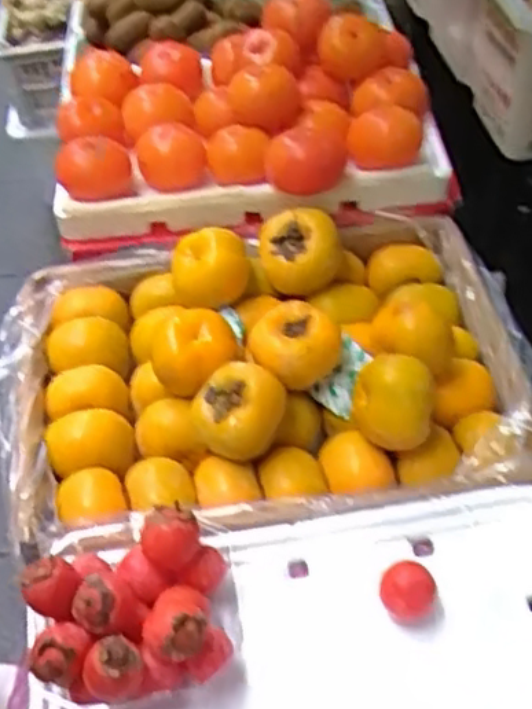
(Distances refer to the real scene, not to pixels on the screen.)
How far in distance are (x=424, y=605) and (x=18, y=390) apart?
417mm

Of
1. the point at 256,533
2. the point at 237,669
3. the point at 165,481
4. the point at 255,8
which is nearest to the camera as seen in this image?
the point at 237,669

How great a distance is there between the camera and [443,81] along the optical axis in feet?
3.138

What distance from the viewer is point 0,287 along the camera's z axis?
1.439 metres

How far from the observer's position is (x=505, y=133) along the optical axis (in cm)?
88.2

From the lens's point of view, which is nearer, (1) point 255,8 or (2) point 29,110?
(1) point 255,8

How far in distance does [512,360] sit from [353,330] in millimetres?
146

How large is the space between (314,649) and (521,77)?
54.9 cm

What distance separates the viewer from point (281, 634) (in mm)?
646

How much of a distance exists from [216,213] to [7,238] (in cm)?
75.4

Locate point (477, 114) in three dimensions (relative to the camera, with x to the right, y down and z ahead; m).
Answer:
(0.228, -0.257, 0.938)

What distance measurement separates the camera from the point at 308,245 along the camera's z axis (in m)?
0.823

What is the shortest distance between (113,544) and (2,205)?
1.075m

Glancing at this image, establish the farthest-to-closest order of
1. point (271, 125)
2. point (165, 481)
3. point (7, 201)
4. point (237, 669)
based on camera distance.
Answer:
point (7, 201)
point (271, 125)
point (165, 481)
point (237, 669)

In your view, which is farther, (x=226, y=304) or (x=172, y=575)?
(x=226, y=304)

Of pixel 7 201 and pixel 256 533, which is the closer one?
pixel 256 533

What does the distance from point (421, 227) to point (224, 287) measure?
22.0 centimetres

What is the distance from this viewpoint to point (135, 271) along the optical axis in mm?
875

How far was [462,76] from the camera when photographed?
94.9 centimetres

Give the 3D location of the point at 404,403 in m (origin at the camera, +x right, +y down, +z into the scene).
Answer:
(0.114, 0.040, 0.696)

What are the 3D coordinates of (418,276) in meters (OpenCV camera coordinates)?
(0.158, -0.080, 0.891)

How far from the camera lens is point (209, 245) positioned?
32.40 inches

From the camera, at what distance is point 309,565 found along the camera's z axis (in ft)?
2.211
